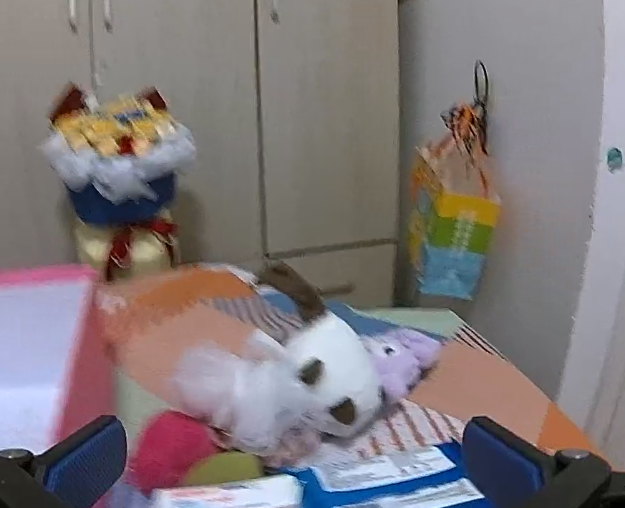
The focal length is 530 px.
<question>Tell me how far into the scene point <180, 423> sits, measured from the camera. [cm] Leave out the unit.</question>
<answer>32.0</answer>
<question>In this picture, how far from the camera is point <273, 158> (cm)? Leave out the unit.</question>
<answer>117.8</answer>
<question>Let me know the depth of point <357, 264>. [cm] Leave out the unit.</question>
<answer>133.6</answer>
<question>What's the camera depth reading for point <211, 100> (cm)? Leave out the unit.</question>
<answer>109.4</answer>
